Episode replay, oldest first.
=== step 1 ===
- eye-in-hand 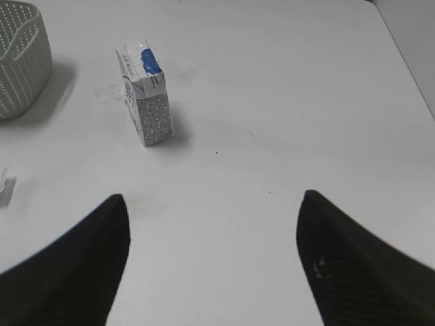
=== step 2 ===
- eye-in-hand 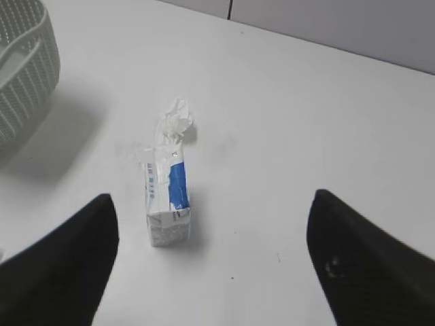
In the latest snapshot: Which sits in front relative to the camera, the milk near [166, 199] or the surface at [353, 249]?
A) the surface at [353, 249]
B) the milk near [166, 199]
A
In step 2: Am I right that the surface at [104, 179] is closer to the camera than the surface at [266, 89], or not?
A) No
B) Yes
B
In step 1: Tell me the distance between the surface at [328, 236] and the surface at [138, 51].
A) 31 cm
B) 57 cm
A
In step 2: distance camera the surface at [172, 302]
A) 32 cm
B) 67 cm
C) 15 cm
A
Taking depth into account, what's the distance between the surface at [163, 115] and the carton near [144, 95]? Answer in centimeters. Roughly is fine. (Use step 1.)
4 cm
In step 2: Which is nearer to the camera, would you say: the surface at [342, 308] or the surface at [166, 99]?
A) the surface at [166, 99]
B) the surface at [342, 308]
B
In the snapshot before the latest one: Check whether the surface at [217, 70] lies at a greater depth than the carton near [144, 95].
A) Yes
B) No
A
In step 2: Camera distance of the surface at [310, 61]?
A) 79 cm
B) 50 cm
B
